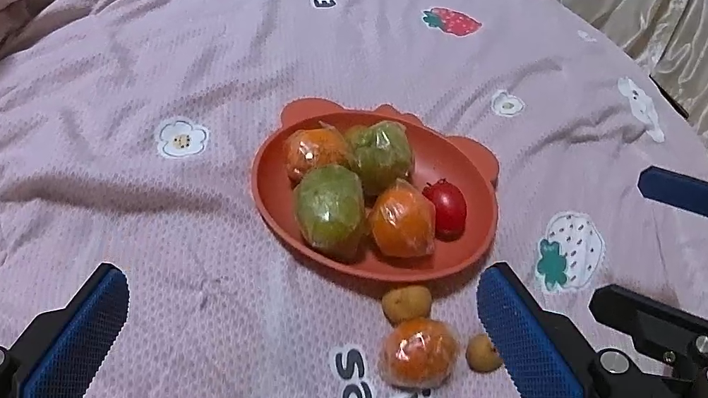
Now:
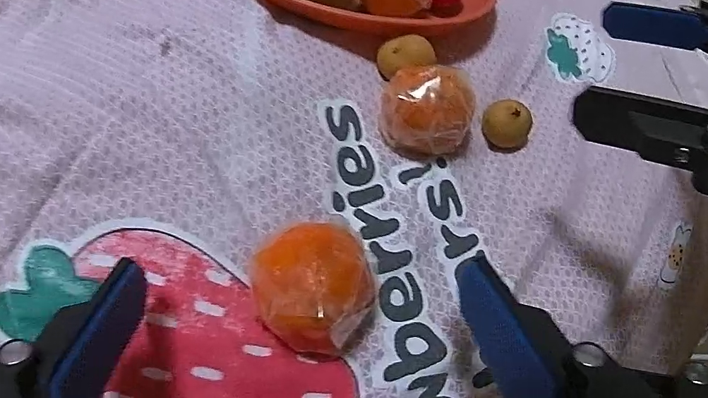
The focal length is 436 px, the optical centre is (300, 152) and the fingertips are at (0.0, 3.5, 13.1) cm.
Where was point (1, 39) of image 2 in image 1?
[52, 260]
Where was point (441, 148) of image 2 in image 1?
[427, 385]
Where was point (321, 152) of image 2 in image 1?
[331, 392]
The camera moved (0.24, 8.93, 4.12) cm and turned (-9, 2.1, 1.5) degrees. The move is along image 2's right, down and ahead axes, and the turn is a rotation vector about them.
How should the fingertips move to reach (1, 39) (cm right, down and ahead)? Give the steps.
Match in image 1: (52, 260)
Lens distortion: too large to triangulate
Depth ≈ 17.8 cm
Right of the camera ≈ -15.2 cm
Down from the camera ≈ -5.8 cm
Offset = (right, down, depth) - fingertips = (-15.2, -5.8, 17.8) - (0.0, 3.5, 13.1) = (-15.2, -9.3, 4.7) cm
Is that point where the fingertips would close? no
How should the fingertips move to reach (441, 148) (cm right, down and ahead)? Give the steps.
Match in image 1: (427, 385)
Lens distortion: too large to triangulate
Depth ≈ 17.1 cm
Right of the camera ≈ 5.7 cm
Down from the camera ≈ -0.2 cm
Offset = (right, down, depth) - fingertips = (5.7, -0.2, 17.1) - (0.0, 3.5, 13.1) = (5.7, -3.7, 4.0) cm
Is that point where the fingertips would close? no
